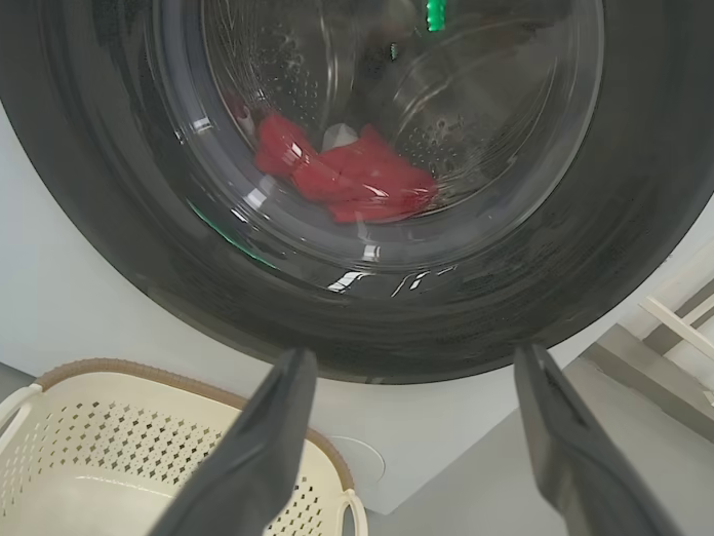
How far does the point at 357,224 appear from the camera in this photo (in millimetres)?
477

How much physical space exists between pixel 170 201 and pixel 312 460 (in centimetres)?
30.8

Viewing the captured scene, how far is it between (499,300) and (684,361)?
1.416m

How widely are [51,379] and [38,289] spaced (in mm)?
91

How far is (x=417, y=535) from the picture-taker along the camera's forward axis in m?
0.682

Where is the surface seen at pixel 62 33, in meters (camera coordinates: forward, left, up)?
(0.359, 0.188, 0.151)

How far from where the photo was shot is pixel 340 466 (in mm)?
541

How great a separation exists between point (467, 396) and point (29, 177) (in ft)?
1.390

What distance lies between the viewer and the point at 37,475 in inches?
18.75

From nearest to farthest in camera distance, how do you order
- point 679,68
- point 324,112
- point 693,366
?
point 679,68
point 324,112
point 693,366

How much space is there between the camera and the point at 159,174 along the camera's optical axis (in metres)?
0.432

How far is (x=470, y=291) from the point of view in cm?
44.9

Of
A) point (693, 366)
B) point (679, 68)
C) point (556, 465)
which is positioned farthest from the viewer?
point (693, 366)

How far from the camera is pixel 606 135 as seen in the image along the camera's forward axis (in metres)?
0.375

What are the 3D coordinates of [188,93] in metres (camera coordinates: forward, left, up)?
(0.421, 0.128, 0.134)

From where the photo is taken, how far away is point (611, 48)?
0.354 m

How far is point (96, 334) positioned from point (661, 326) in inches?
60.09

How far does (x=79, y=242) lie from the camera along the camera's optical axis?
0.452 meters

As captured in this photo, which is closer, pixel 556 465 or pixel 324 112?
pixel 556 465

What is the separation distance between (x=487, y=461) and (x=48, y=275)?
2.430 ft

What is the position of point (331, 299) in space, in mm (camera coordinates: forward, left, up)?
(464, 21, -29)

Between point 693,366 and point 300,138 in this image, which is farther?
point 693,366

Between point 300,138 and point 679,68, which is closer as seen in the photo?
point 679,68
